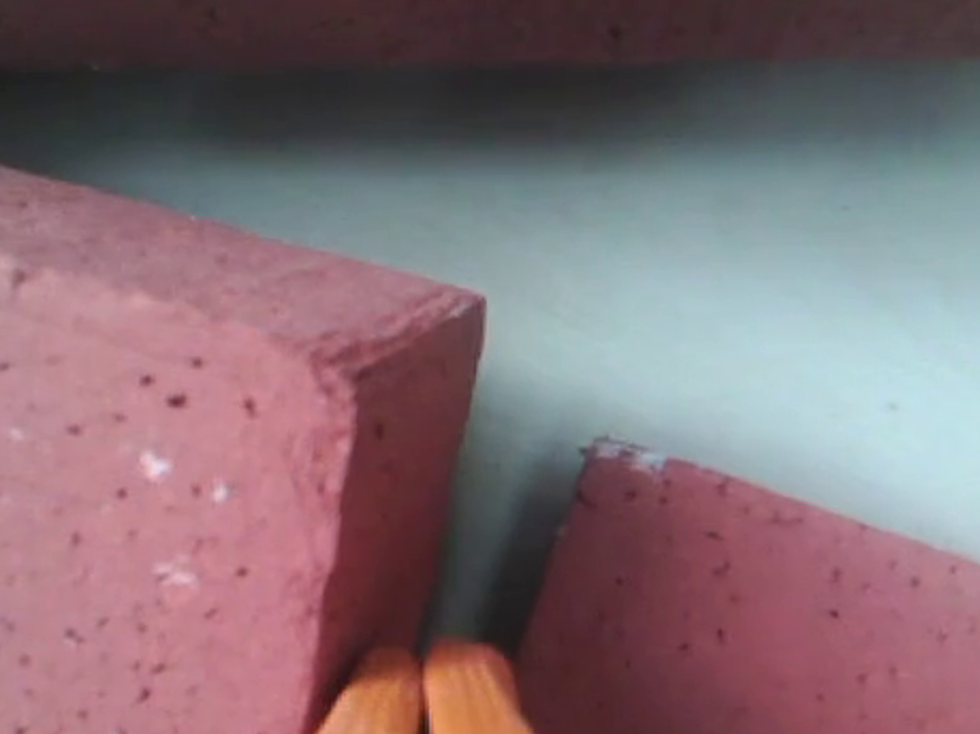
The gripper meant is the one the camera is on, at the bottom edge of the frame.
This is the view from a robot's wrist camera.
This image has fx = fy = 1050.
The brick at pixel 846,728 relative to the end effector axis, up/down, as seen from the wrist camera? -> down 0.5 inches
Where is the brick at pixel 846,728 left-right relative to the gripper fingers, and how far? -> right 2.2 inches
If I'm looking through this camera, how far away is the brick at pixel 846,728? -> 5.6 inches
